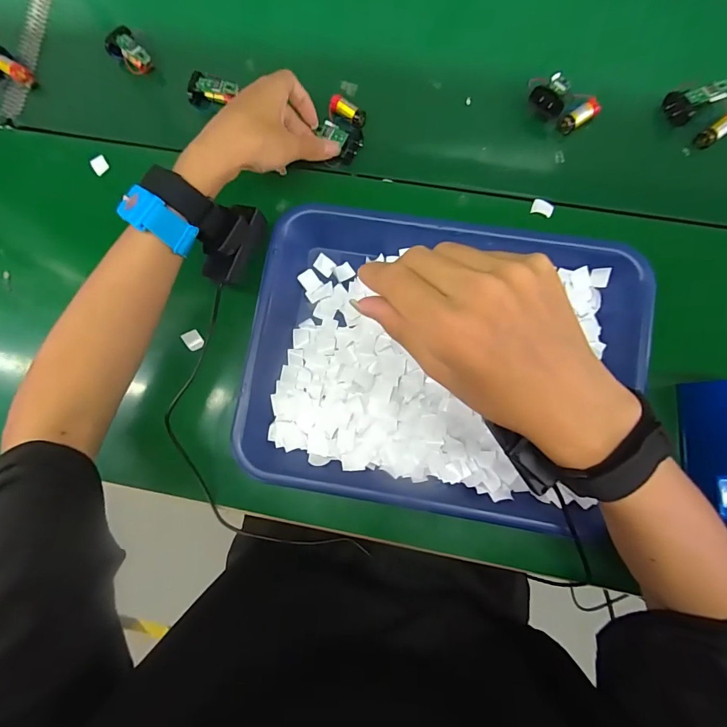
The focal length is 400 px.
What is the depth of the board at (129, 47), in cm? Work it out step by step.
Endpoints: (111, 31), (146, 74)
Physical size ~ 5.9 cm
Apparent size = sqrt((146 - 111)**2 + (74 - 31)**2) = 55 px
Distance = focal length * physical size / apparent size = 400 * 5.9 / 55 = 42.9 cm
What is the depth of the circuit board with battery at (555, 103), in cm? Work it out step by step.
Endpoints: (530, 80), (587, 123)
Physical size ~ 6.8 cm
Apparent size = sqrt((587 - 530)**2 + (123 - 80)**2) = 71 px
Distance = focal length * physical size / apparent size = 400 * 6.8 / 71 = 38.3 cm
